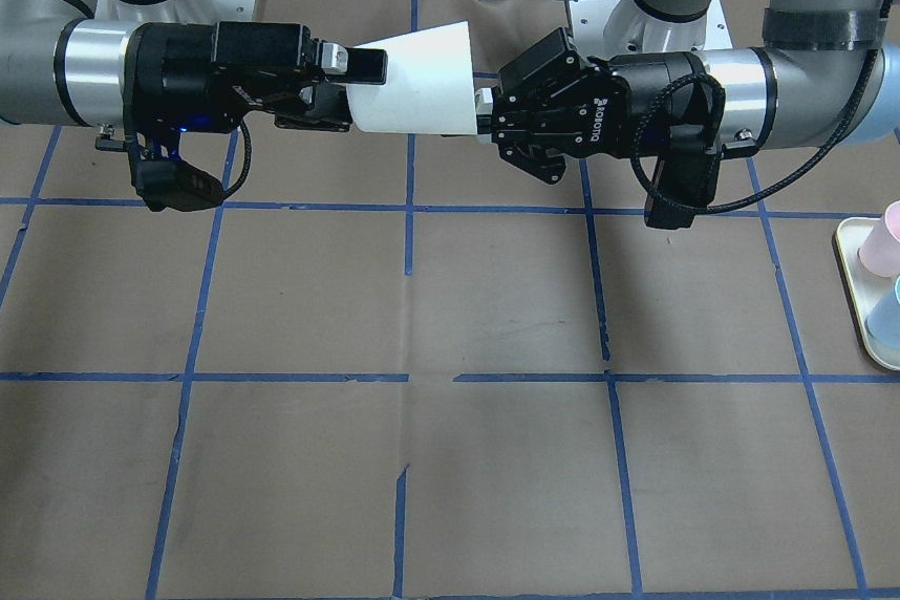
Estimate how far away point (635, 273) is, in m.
0.94
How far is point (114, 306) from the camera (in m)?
0.88
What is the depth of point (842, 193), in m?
1.01
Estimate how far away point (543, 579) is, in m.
0.75
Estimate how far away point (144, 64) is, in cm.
50.4
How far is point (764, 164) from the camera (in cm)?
103.3
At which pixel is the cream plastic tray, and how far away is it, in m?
(862, 286), 0.936 m
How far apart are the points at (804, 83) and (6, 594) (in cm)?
84.7
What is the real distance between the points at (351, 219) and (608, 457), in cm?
43.6
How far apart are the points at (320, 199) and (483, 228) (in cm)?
22.0
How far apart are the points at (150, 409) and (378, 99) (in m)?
0.53
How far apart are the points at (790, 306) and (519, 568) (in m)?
0.47
